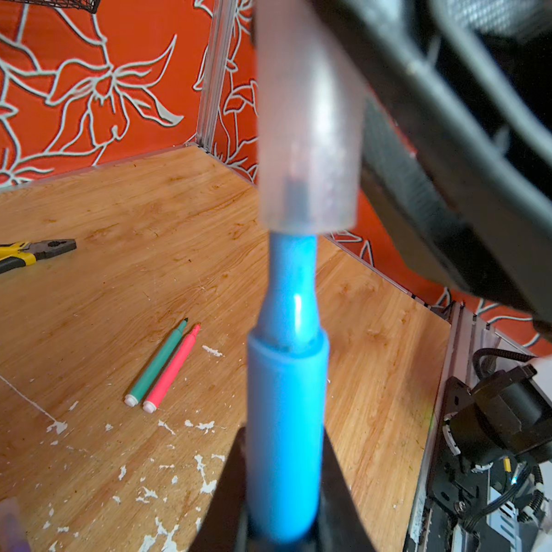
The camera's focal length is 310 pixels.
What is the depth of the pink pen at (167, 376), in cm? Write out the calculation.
Real span ~ 11.7 cm
Edges: (146, 411), (200, 326)
Apparent span = sqrt((200 - 146)**2 + (411 - 326)**2) = 101 px
Depth = focal length * real span / apparent span = 310 * 11.7 / 101 = 35.9 cm
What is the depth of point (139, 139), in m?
0.691
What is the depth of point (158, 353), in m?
0.380
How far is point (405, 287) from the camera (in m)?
0.726
